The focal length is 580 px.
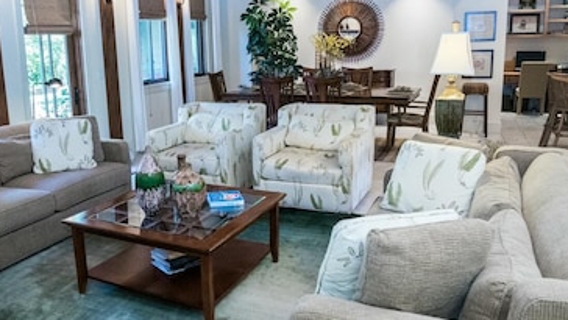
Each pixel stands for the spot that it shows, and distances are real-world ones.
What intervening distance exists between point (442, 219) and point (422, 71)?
781 centimetres

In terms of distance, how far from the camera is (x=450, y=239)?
1.76m

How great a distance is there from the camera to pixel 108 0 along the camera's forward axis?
6.56 m

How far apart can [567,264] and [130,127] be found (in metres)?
6.03

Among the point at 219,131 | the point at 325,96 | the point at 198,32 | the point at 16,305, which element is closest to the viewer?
the point at 16,305

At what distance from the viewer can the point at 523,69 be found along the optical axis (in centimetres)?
1042

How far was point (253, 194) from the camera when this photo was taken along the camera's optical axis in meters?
3.68

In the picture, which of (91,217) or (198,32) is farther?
(198,32)

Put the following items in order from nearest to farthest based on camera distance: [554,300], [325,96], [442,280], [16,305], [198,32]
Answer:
[554,300] → [442,280] → [16,305] → [325,96] → [198,32]

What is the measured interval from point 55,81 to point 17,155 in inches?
76.9

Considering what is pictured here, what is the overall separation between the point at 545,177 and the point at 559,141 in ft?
17.9

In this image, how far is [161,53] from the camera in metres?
8.09

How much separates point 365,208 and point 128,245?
80.0 inches

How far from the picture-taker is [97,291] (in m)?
3.25

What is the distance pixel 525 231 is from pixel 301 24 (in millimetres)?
7980

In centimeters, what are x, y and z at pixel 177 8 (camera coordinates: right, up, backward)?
(-150, 211, -799)

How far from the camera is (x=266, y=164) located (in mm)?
4708

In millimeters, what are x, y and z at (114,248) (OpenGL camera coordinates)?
(-1185, -622, -3907)

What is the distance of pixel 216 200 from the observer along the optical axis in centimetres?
334

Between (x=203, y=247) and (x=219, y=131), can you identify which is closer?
(x=203, y=247)

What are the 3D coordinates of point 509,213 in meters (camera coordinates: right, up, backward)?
(0.90, -0.22, -2.45)

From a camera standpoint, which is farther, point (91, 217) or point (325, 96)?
point (325, 96)

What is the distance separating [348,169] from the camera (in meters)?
4.46
